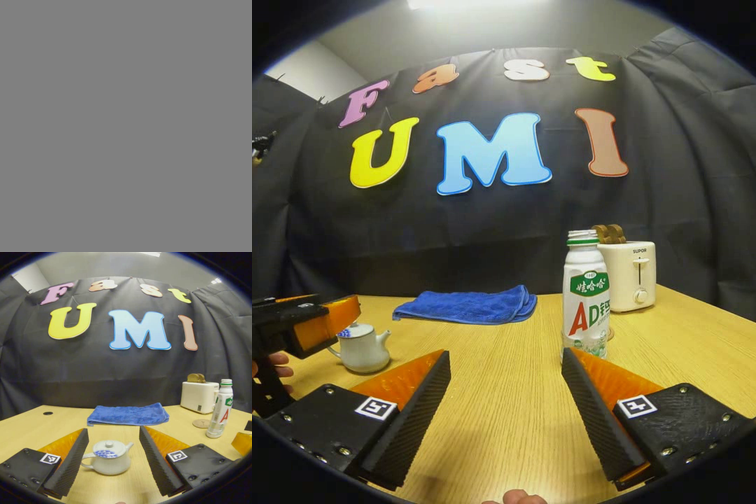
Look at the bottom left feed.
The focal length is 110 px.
From the camera's point of view, is the worktop near (x=25, y=430) more than 10 centimetres away? Write 1 for yes and 0 for no. 1
Which is closer: the surface at (x=162, y=439), the surface at (x=140, y=324)? the surface at (x=162, y=439)
Does the surface at (x=156, y=382) lie beyond 27 centimetres of the camera? Write 1 for yes and 0 for no. 1
What distance separates the worktop near (x=25, y=430) from the surface at (x=163, y=343), in cm? 88.9 centimetres
Tell me the distance between the camera and the surface at (x=163, y=436). I need it in cm. 10.5 centimetres
How far off is the surface at (x=62, y=347) from whoever took this picture, in cm? 59.0 centimetres
Quick one: depth of the surface at (x=84, y=322), in cm? 60.2 centimetres
How far does the camera sit from the surface at (x=163, y=343), in cm? 64.8 centimetres
